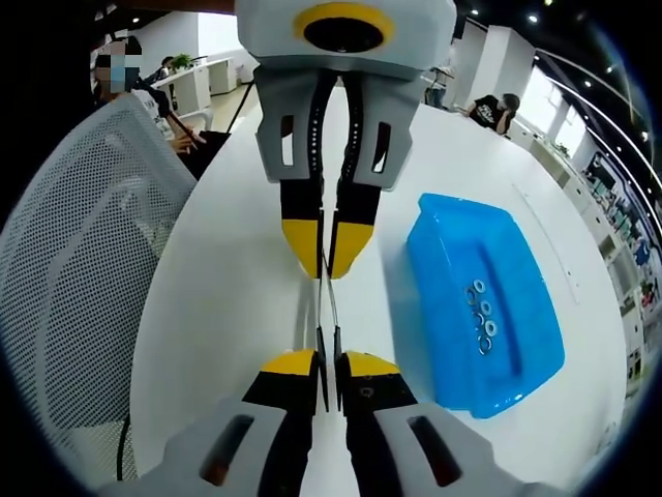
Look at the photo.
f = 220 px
- distance from camera to the spot at (x=173, y=400)? I need it in millimeters.
= 96
- What is the true 3D distance from the spot at (x=263, y=318) to the spot at (x=293, y=101)? I need it in millimeters.
= 136
- Looking at this photo, what's the depth of the spot at (x=450, y=292)? I need it in millimeters.
= 124
- Camera-to-spot at (x=287, y=363) range? I need it in millimeters.
= 89
- Can you measure the spot at (x=450, y=292) to the spot at (x=173, y=400)? I need it in millimeters.
= 204
- depth of the spot at (x=263, y=318)
I need it in millimeters.
= 145
